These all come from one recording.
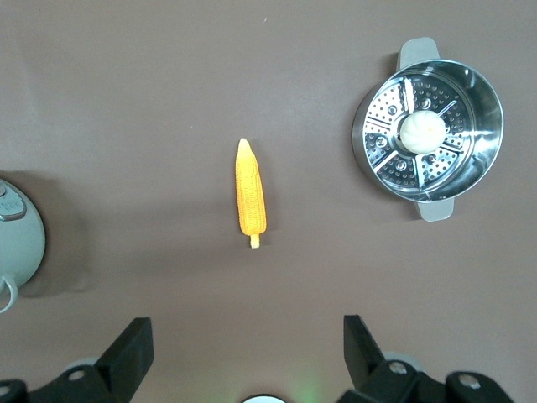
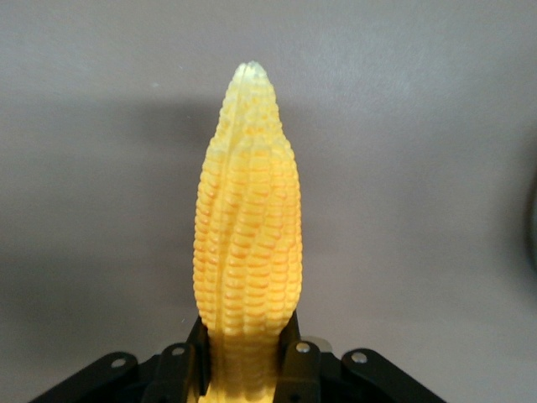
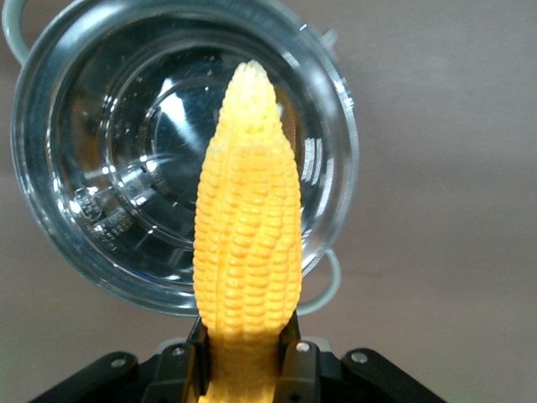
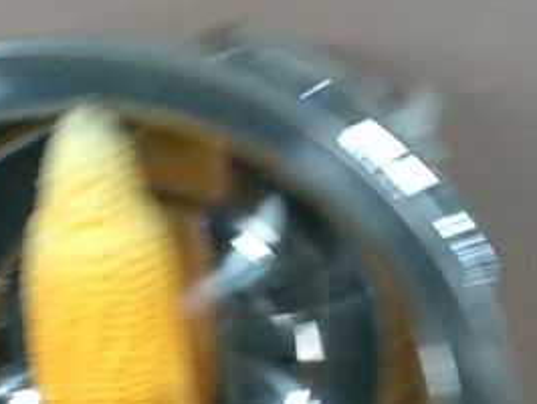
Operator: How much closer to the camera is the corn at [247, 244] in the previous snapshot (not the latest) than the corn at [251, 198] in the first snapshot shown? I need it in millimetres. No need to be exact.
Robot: 478 mm
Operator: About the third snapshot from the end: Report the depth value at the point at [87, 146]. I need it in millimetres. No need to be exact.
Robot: 260 mm
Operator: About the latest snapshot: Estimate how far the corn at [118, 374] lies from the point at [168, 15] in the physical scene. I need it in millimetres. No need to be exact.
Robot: 150 mm
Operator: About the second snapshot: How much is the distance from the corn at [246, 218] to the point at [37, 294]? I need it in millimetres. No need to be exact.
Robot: 307 mm
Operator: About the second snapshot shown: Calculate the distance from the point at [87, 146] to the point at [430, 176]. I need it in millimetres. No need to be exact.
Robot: 273 mm
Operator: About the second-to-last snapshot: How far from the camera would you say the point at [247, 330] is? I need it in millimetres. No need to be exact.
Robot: 122 mm
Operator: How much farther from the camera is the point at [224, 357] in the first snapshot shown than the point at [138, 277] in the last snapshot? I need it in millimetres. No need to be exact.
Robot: 467 mm
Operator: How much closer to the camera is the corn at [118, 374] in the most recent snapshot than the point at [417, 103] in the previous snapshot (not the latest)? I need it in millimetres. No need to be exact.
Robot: 92 mm
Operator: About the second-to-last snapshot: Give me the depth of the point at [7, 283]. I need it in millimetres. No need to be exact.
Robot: 407 mm
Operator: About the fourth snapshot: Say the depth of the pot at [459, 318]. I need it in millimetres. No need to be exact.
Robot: 218 mm
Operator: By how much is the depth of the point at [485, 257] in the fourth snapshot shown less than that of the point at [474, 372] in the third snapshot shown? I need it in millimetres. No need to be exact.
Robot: 95 mm
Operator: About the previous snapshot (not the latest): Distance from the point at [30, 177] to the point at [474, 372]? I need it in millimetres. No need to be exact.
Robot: 546 mm
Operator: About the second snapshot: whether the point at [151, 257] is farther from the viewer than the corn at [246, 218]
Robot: Yep
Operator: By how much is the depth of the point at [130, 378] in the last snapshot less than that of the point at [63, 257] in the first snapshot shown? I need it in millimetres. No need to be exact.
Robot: 424 mm
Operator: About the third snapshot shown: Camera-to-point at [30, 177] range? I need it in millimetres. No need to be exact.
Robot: 235 mm
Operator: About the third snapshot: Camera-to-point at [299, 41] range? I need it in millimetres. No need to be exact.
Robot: 218 mm
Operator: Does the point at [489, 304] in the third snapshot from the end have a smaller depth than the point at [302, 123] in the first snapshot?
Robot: Yep
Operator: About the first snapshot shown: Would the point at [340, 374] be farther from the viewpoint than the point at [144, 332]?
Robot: Yep
